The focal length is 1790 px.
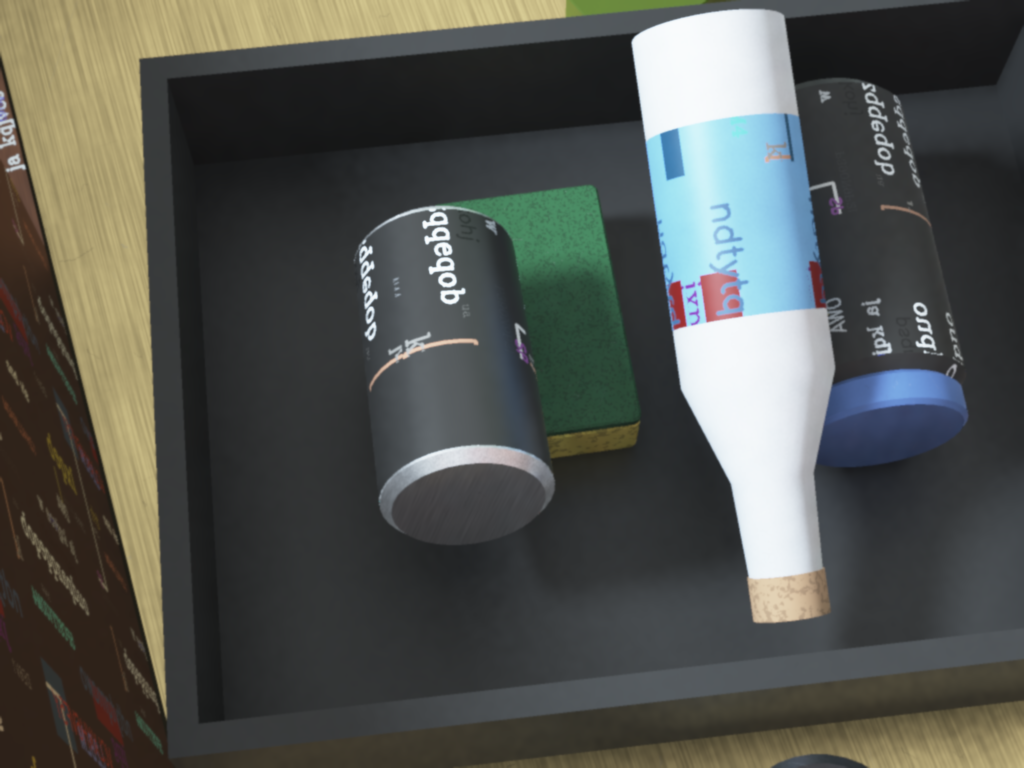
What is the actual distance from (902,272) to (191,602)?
309 mm

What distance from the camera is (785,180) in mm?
675

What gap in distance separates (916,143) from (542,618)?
28.7 centimetres

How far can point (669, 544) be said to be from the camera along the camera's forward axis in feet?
2.465

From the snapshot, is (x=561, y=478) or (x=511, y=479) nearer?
(x=511, y=479)

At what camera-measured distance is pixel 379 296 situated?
69.4 centimetres

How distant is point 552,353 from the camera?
0.751m

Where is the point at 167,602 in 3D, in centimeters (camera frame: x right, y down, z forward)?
(-12.8, 8.1, 66.6)

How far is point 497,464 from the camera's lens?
25.40 inches

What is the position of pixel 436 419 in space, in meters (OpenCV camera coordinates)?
(-0.027, 0.013, 0.650)

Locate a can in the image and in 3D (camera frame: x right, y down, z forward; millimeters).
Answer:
(451, 378), at (-22, -2, 658)

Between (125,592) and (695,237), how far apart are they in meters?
1.031

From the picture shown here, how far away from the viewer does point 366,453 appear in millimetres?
767

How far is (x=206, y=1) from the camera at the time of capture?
0.863 meters

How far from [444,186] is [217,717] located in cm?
26.5

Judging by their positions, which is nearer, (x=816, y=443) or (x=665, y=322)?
(x=816, y=443)

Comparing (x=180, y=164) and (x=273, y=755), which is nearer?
(x=273, y=755)

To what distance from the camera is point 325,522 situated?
75.5 cm
